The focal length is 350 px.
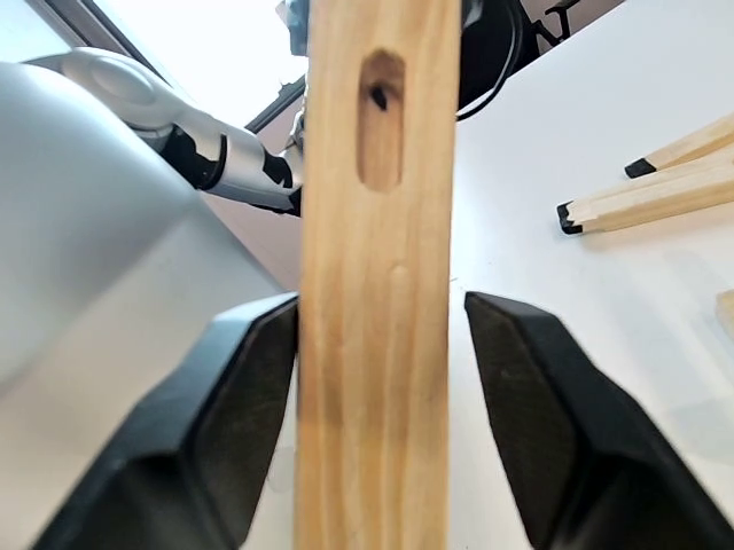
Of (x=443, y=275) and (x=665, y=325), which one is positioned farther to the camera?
(x=665, y=325)

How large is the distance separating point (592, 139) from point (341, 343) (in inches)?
17.13

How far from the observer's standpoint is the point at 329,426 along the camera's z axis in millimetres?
85

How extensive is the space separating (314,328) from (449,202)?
4.7 centimetres

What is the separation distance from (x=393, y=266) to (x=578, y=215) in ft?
0.928

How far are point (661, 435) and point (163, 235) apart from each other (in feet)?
0.626

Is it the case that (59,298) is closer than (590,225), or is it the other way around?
(59,298)

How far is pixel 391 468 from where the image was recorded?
8.5 cm

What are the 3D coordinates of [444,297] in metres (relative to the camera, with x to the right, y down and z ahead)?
(0.018, 0.002, 0.088)

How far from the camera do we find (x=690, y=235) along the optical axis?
0.246 m

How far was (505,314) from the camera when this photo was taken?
0.075 m

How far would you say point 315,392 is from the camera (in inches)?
3.35

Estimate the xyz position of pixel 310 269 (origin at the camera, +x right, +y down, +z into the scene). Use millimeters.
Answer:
(-15, -5, 87)

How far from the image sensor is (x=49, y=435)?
120 millimetres

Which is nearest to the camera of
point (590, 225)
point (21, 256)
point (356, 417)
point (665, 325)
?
point (356, 417)

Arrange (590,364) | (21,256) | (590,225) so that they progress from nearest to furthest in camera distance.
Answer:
(590,364) → (21,256) → (590,225)

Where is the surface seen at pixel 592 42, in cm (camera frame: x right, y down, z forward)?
(35.7, -40.1, 55.9)

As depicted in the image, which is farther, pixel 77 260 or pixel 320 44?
pixel 77 260

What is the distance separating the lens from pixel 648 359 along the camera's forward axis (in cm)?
20.9

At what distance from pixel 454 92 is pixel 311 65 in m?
0.038

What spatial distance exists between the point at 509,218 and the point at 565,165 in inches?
3.38

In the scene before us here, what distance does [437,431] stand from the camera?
8.6 cm

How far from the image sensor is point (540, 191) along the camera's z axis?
381 millimetres
